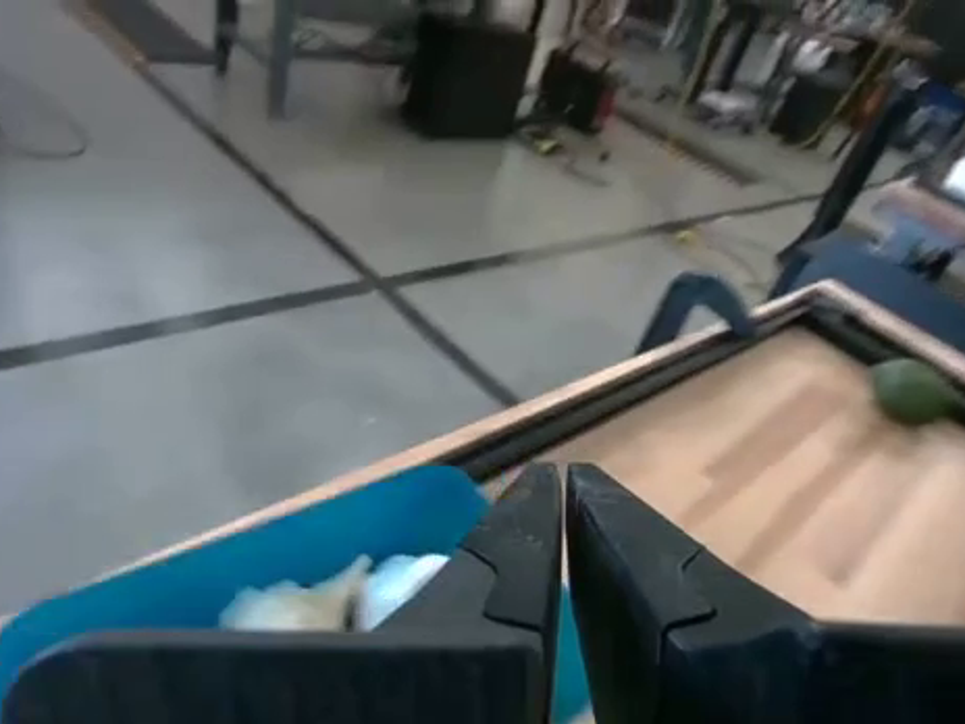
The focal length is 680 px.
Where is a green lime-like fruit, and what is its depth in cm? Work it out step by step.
Location: (914, 394)
Endpoints: (905, 359), (921, 424)
Apparent size = √((921 - 905)² + (424 - 359)²) = 67 px
Actual size ≈ 6.0 cm
Distance from the camera = focal length · actual size / apparent size = 680 · 6.0 / 67 = 60.9 cm
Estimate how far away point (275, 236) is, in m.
2.331
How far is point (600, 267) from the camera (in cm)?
285.0
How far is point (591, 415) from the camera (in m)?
0.470
